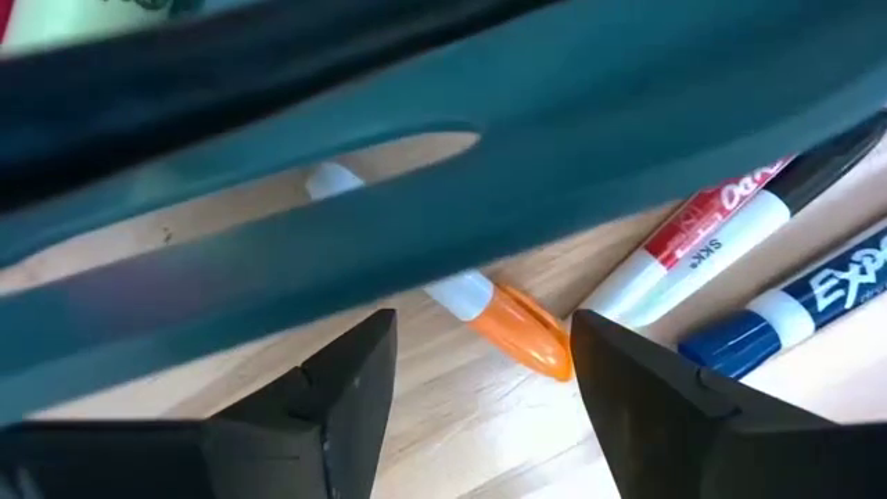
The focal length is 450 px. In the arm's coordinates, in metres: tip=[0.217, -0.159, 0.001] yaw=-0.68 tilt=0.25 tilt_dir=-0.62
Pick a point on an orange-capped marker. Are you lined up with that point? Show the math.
Orange-capped marker: pixel (520, 326)
Where the gripper would land: (482, 323)
Error right in the image ≈ 0.011 m
Error up in the image ≈ -0.003 m
Image right, in the arm's axes = (cos(yaw), sin(yaw)) = (cos(-0.68), sin(-0.68)) = (0.778, -0.629)
Image up, in the arm's axes = (-sin(yaw), cos(yaw)) = (0.629, 0.778)
Move = error right × image right + error up × image up = 0.011 × (0.778, -0.629) + (-0.003) × (0.629, 0.778) = (0.007, -0.009) m
Goal = tip + move = (0.217, -0.159) + (0.007, -0.009) = (0.224, -0.168) m
Length of the move = √(0.007² + (-0.009)²) = 0.011 m
Lined up (within 0.02 m)? 0.011 < 0.02, so yes
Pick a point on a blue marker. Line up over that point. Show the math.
Blue marker: pixel (790, 312)
Where the gripper would land: (482, 323)
Error right in the image ≈ 0.093 m
Error up in the image ≈ -0.006 m (measured parallel to the ground, though from here the point appears above the landing spot)
Image right, in the arm's axes = (cos(yaw), sin(yaw)) = (cos(-0.68), sin(-0.68)) = (0.778, -0.629)
Image up, in the arm's axes = (-sin(yaw), cos(yaw)) = (0.629, 0.778)
Move = error right × image right + error up × image up = 0.093 × (0.778, -0.629) + (-0.006) × (0.629, 0.778) = (0.069, -0.063) m
Goal = tip + move = (0.217, -0.159) + (0.069, -0.063) = (0.286, -0.222) m
Length of the move = √(0.069² + (-0.063)²) = 0.093 m
Lined up to begin with (within 0.02 m)? 0.093 ≥ 0.02, so no
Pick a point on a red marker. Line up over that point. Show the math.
Red marker: pixel (681, 233)
Where the gripper would land: (482, 323)
Error right in the image ≈ 0.054 m
Error up in the image ≈ 0.021 m
Image right, in the arm's axes = (cos(yaw), sin(yaw)) = (cos(-0.68), sin(-0.68)) = (0.778, -0.629)
Image up, in the arm's axes = (-sin(yaw), cos(yaw)) = (0.629, 0.778)
Move = error right × image right + error up × image up = 0.054 × (0.778, -0.629) + 0.021 × (0.629, 0.778) = (0.055, -0.018) m
Goal = tip + move = (0.217, -0.159) + (0.055, -0.018) = (0.272, -0.177) m
Length of the move = √(0.055² + (-0.018)²) = 0.058 m
Lined up to begin with (within 0.02 m)? 0.058 ≥ 0.02, so no
